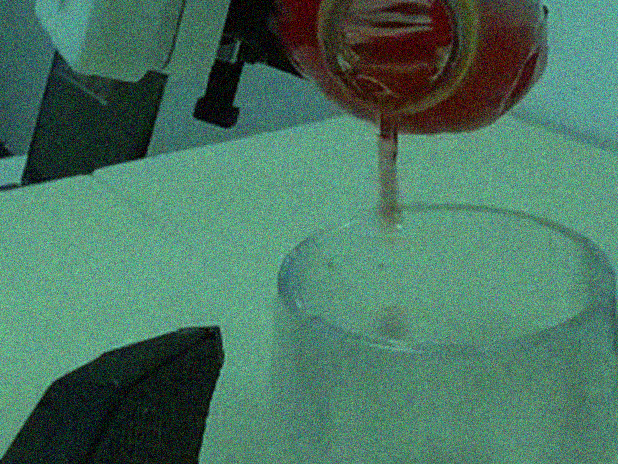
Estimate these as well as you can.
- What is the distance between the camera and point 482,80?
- 177 millimetres
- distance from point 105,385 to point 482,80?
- 123 millimetres
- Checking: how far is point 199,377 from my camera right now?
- 95 millimetres
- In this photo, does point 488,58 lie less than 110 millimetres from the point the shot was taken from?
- nope
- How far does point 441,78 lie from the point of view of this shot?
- 176 millimetres
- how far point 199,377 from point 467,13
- 107 millimetres
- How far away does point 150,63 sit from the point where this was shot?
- 194 millimetres
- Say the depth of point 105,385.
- 77 millimetres
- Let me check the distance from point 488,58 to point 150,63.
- 75 millimetres
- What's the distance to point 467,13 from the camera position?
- 171 millimetres
